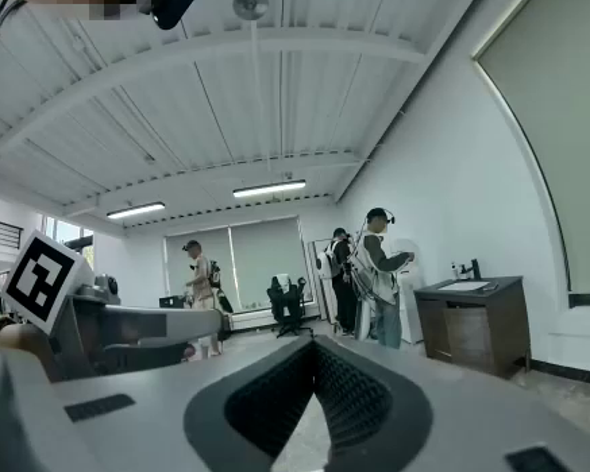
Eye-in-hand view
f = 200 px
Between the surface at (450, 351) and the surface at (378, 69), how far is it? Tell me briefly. About 2.75 metres, straight-line.
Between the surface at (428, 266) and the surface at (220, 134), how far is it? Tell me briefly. About 3.07 metres, straight-line.
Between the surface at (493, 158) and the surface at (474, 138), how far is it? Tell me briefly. About 0.26 metres, straight-line.
